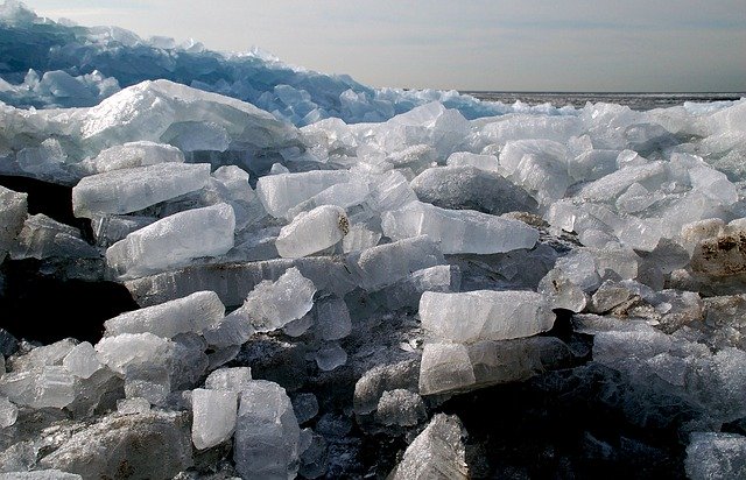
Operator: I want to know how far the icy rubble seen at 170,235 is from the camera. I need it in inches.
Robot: 121.5 in
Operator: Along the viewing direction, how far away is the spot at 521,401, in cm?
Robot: 250.9 cm
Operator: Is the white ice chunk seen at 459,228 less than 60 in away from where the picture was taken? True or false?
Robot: false
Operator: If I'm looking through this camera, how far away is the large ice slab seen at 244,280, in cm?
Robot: 297.6 cm
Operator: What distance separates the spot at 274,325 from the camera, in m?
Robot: 2.779 m
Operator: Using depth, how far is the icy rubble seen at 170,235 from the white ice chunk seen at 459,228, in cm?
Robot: 97.3 cm
